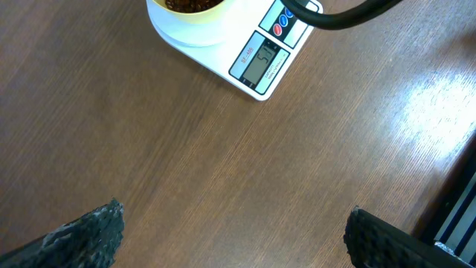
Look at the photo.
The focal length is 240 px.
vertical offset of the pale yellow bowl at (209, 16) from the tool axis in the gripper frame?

7.2 cm up

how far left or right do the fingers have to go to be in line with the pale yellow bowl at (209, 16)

3.4 cm left

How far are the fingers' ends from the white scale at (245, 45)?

26.5 cm

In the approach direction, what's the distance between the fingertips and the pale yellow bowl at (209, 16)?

24.3 cm

